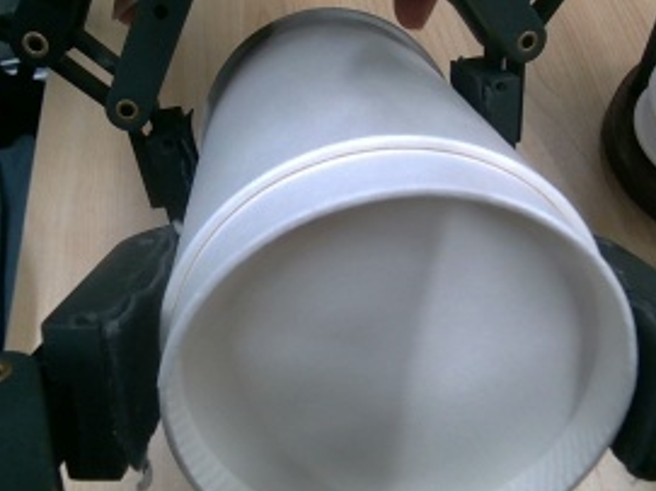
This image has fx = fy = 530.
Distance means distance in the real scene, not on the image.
Straight-line distance, point (289, 443) to point (335, 105): 0.05 m.
From point (265, 180) to point (337, 90) it is 0.02 m.
The distance between the lens and point (335, 105) is 0.08 m.
A straight line from point (565, 451) to point (274, 267) would be 0.05 m long.
The estimated depth of point (274, 267) from the camera is 0.07 m.
